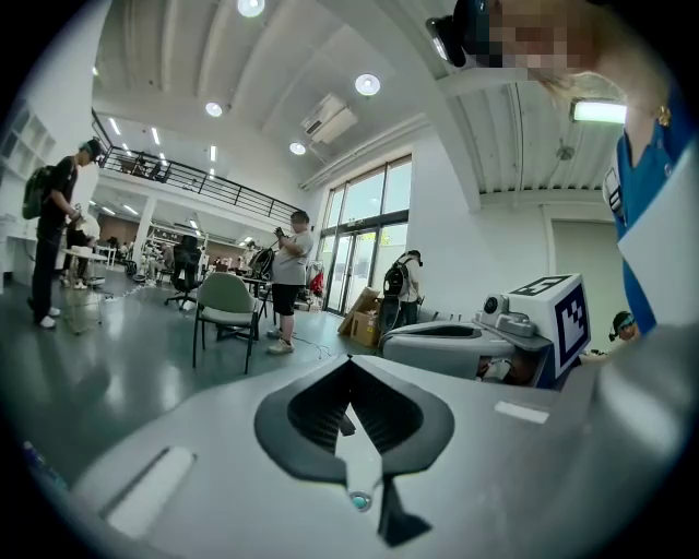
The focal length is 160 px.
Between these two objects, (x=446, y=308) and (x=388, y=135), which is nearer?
(x=446, y=308)

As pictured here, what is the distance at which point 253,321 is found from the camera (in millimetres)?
1272

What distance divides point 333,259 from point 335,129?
390.9 centimetres

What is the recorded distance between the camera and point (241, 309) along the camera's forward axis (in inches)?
43.11

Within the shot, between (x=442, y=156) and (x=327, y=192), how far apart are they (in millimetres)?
4174

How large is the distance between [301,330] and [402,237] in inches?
112.45

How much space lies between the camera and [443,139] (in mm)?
1190

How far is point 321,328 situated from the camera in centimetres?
310.7

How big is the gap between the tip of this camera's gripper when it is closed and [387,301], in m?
2.142

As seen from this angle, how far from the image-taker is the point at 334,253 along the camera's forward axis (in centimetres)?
513.2

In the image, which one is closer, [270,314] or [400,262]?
[400,262]

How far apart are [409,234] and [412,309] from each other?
65.64 inches

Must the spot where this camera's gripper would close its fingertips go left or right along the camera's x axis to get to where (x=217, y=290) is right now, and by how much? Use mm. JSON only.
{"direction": "left", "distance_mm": 924}

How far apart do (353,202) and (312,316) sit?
363.4cm

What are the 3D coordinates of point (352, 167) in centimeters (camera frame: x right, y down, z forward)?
(14.9, -344.5, 473.8)

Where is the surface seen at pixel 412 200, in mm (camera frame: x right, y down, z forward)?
(1334, -1539, 3102)

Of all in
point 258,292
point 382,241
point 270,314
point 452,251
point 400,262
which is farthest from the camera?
point 382,241

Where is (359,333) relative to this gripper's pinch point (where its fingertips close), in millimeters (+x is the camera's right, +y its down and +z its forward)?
(192, 909, 2486)

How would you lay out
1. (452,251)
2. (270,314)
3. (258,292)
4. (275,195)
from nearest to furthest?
1. (258,292)
2. (452,251)
3. (270,314)
4. (275,195)

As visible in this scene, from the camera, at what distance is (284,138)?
15.802 feet

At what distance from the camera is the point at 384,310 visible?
7.092 feet

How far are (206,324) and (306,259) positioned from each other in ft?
5.456

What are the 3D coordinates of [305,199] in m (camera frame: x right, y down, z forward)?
(-1.794, -3.213, 6.520)

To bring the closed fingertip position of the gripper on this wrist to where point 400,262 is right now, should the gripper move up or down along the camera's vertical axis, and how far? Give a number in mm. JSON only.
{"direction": "up", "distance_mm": 216}

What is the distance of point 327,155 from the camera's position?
16.830ft

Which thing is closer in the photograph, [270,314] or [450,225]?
[450,225]

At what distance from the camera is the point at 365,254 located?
428.7 cm
